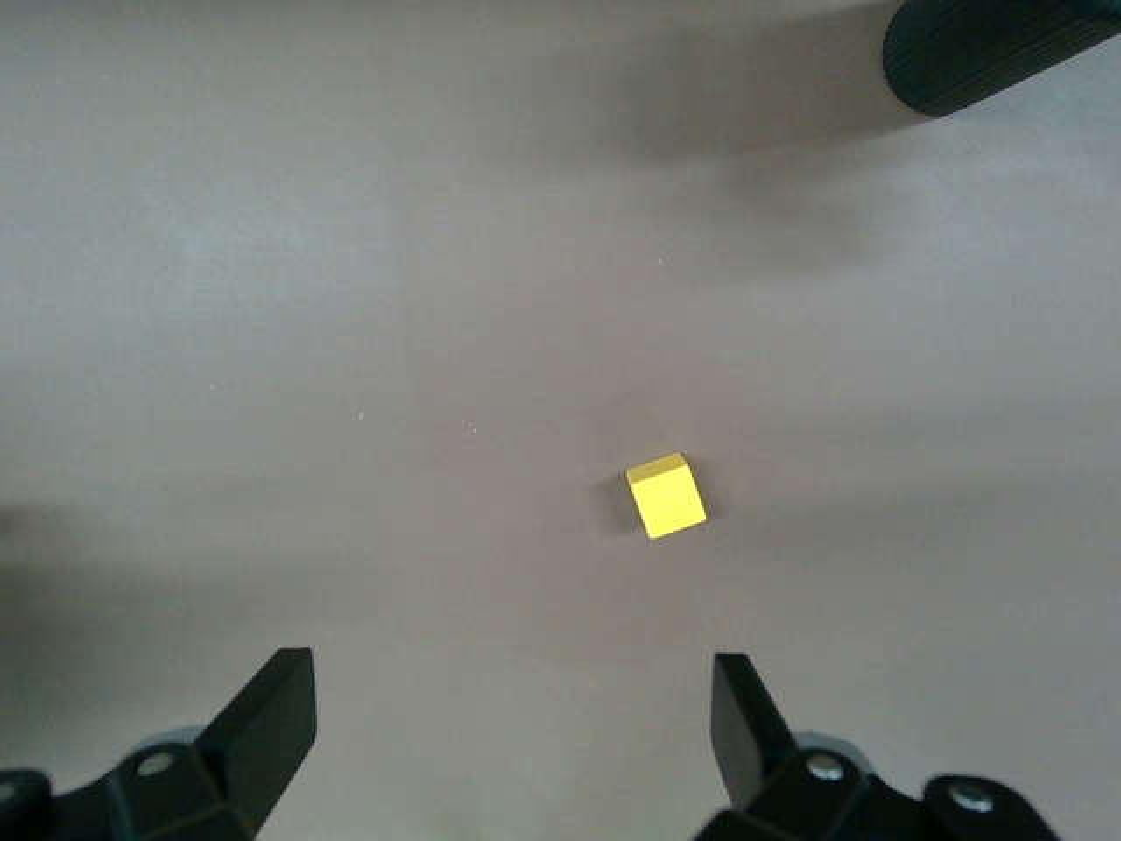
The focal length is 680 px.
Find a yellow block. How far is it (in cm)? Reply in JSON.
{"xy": [668, 498], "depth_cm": 54.7}
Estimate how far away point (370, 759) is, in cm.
64.0
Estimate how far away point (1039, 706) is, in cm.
62.0
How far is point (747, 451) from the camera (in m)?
0.583
